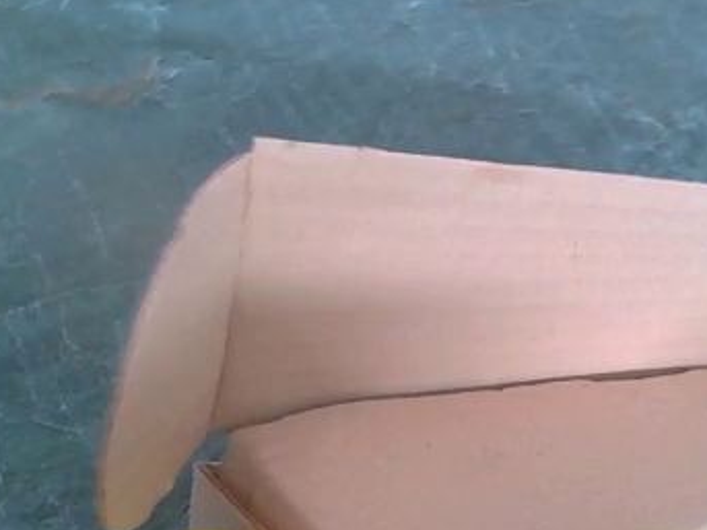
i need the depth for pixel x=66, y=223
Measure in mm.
204 millimeters
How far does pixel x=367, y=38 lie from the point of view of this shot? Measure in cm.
27.7 centimeters
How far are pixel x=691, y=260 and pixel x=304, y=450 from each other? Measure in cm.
8.5 centimeters
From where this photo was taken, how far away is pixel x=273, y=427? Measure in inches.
4.1 inches
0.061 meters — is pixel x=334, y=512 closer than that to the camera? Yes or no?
no
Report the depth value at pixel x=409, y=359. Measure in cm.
11.8 centimeters
